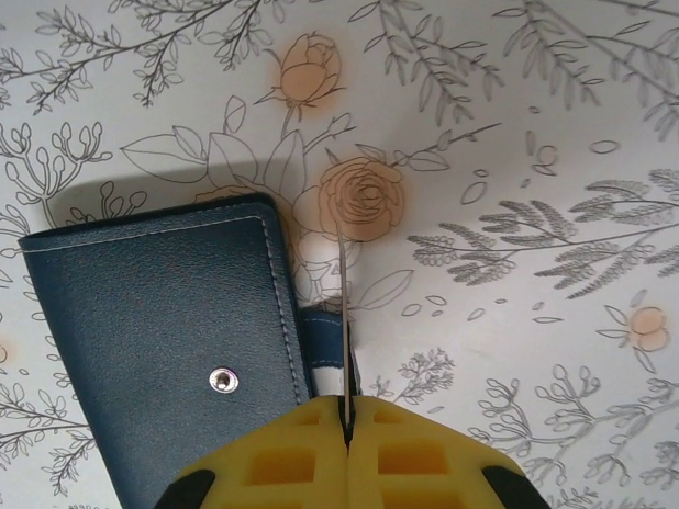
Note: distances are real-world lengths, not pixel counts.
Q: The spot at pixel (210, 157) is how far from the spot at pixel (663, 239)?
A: 14.3 centimetres
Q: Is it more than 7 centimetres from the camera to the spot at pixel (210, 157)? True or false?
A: true
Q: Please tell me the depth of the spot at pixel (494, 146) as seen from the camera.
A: 12.6 centimetres
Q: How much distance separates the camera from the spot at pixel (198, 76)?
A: 12.2 centimetres
